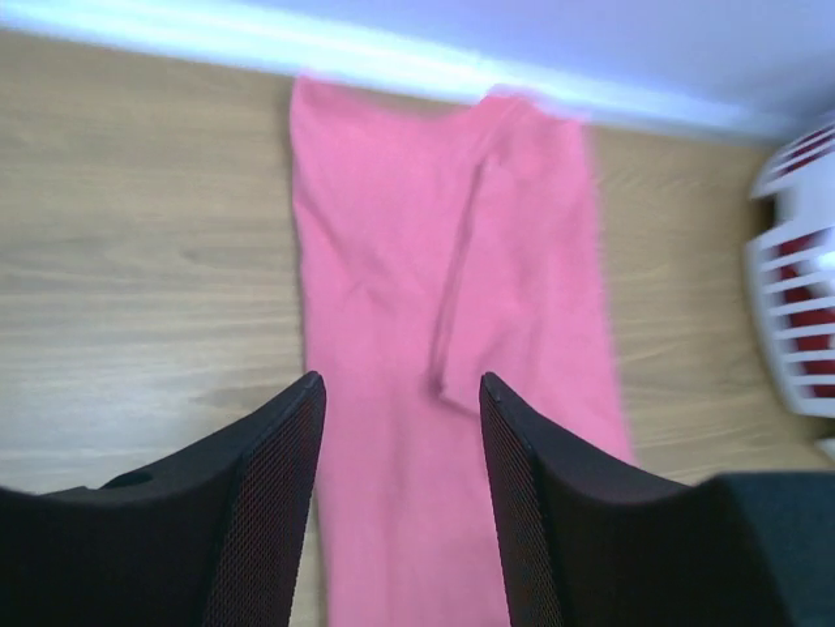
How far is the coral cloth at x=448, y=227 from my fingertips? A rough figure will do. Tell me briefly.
About 245 mm from the coral cloth.

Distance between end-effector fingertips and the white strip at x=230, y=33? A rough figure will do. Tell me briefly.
318 mm in a straight line.

